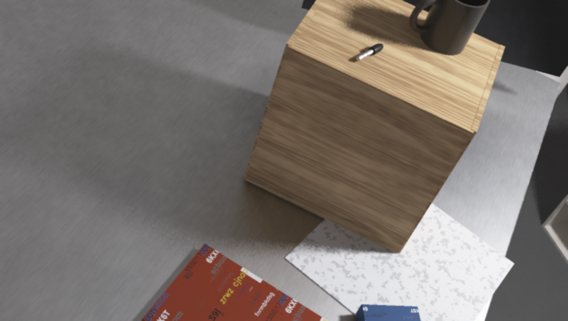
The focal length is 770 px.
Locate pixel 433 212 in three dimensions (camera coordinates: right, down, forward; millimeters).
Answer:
(244, 85, 1252)

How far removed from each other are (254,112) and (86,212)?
35.1 cm

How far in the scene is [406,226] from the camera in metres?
1.131

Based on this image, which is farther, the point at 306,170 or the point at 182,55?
the point at 182,55

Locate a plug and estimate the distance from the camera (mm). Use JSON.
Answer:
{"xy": [371, 51], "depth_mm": 1015}

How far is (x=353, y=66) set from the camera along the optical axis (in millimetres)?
1000

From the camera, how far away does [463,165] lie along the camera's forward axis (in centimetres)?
134.3

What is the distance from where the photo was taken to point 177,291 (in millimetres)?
1033

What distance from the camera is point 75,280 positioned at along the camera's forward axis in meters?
1.022

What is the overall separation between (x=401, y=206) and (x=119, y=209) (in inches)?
16.07

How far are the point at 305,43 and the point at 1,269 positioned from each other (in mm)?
497

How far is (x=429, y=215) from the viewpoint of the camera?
1.246 m

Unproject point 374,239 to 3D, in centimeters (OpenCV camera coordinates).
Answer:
(13.8, 12.1, 117.6)

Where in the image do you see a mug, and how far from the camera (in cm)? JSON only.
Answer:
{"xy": [448, 23], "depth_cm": 102.7}

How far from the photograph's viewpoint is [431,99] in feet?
3.261

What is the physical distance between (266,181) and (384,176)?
197 millimetres

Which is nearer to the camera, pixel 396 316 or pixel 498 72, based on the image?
pixel 396 316

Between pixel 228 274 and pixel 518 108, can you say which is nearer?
pixel 228 274

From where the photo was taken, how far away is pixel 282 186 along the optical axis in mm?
1178
